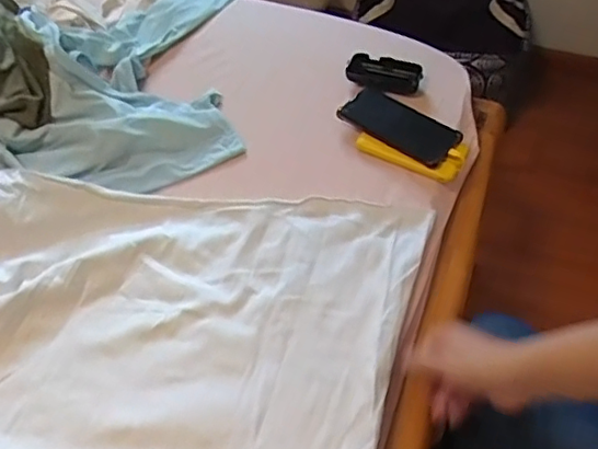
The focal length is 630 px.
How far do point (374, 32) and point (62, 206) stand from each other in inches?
20.27

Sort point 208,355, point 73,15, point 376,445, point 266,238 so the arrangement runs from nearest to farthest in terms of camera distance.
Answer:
point 376,445 < point 208,355 < point 266,238 < point 73,15

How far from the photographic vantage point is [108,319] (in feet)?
2.389

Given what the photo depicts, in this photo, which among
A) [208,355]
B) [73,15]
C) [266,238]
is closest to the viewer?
[208,355]

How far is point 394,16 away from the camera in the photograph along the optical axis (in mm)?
1422

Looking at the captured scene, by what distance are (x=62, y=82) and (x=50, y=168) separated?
0.115m

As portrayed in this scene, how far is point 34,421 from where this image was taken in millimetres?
667

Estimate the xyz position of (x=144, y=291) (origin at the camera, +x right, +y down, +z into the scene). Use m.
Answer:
(-0.171, 0.075, 0.744)

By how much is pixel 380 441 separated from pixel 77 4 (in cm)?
75.3

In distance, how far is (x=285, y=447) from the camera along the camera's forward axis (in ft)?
2.016

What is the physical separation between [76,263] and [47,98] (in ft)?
0.800

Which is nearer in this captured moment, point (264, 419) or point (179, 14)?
point (264, 419)

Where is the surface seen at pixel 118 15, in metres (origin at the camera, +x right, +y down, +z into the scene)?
(-0.282, -0.334, 1.034)

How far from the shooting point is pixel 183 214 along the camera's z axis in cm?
80.4

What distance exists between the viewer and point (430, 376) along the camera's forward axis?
622 mm

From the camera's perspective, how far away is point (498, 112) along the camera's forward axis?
3.069ft

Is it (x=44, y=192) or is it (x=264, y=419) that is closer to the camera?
(x=264, y=419)

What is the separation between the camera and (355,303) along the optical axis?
27.33 inches

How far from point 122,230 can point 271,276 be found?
0.199 m

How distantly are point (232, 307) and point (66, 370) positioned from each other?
0.177 m

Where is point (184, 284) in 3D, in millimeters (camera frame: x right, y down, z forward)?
(-126, 66, 739)

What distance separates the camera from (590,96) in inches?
54.48

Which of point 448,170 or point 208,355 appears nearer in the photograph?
point 208,355
